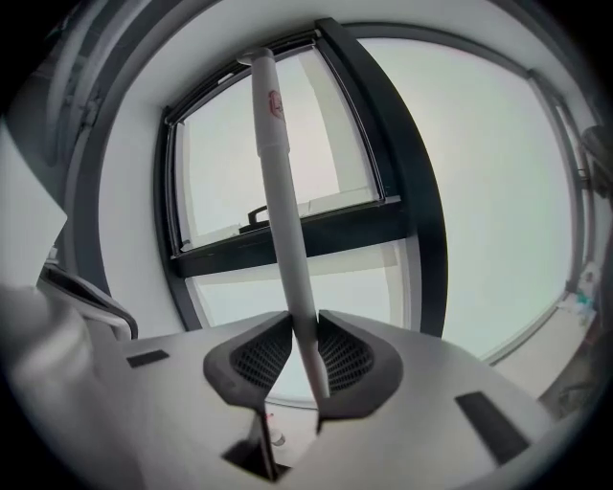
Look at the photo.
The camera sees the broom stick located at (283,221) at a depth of 3.8 inches.
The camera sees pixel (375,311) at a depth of 16.2 inches.
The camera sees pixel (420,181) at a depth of 9.9 inches.
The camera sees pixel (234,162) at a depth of 18.5 inches.
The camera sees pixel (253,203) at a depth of 18.5 inches.
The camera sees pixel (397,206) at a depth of 12.1 inches.
